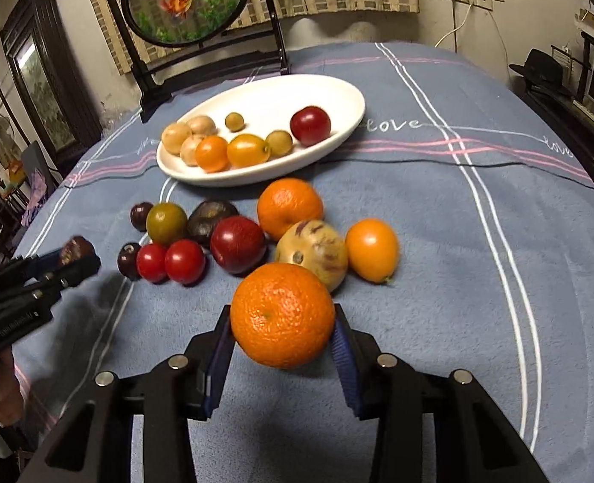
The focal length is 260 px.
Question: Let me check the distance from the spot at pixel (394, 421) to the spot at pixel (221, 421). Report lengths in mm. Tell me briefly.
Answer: Estimated: 112 mm.

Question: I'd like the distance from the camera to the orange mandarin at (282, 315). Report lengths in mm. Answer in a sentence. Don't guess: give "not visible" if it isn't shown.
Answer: The depth is 96 mm.

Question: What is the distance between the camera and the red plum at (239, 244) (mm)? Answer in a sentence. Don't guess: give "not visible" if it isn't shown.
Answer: It's roughly 163 mm from the lens.

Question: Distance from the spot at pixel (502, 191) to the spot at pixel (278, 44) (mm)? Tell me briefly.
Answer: Looks like 490 mm.

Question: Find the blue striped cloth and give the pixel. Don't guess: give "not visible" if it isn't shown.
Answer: (479, 265)

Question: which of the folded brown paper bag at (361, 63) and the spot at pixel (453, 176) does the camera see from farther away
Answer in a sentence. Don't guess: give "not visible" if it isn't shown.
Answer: not visible

